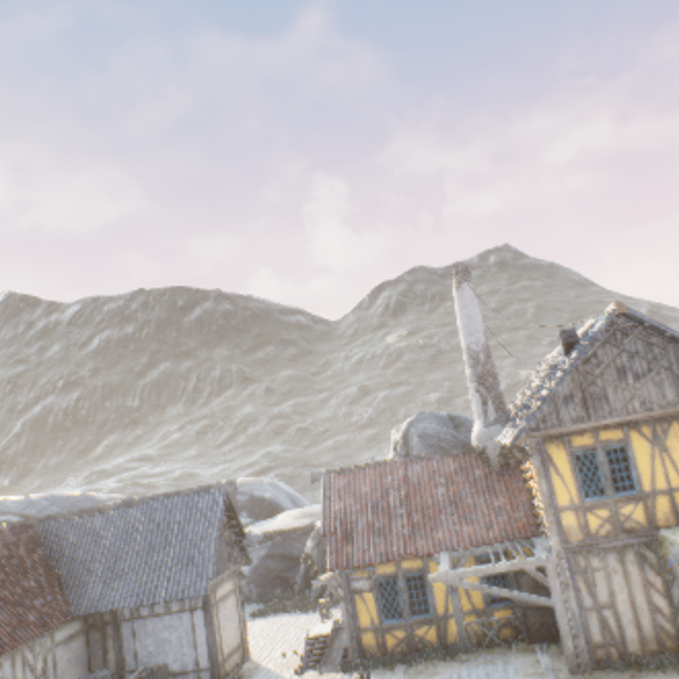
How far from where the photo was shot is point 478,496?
2171 centimetres

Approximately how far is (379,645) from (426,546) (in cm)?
333

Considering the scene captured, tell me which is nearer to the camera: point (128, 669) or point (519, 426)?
point (519, 426)

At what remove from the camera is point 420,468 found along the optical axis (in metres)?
23.0

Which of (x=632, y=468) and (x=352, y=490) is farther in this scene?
(x=352, y=490)

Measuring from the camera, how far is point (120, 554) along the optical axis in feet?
74.0

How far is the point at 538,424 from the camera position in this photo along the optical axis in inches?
694

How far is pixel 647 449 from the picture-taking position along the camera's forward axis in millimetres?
17320

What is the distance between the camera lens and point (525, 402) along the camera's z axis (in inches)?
847

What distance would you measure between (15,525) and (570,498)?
18604 mm

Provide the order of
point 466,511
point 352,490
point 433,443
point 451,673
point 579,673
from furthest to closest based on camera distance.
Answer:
point 433,443 → point 352,490 → point 466,511 → point 451,673 → point 579,673

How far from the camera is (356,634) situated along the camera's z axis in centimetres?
2092

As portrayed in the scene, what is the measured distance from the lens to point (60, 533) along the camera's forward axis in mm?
23850

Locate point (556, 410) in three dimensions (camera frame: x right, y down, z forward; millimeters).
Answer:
(5845, 1927, 17565)

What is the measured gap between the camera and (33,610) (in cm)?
2026

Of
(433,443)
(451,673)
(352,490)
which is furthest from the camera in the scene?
(433,443)

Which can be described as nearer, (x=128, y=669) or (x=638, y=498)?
(x=638, y=498)

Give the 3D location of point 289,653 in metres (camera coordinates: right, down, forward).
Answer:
(-1.69, 10.91, 23.62)

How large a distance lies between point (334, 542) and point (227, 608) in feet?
15.0

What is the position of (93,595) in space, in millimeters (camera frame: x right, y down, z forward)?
(-7721, 8110, 21629)

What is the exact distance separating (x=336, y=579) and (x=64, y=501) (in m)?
25.1

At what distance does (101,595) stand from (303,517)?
66.7 ft

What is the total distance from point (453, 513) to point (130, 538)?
10878 mm
